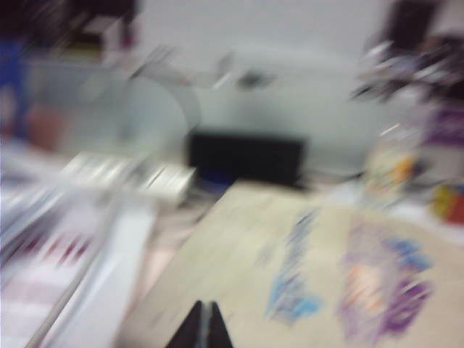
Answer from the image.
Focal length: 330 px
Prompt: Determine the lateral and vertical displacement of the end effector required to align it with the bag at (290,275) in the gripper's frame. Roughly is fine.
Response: The gripper should go 6 cm to the right and 18 cm down.

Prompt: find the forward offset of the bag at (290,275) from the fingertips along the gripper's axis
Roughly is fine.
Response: 19 cm along the approach axis.

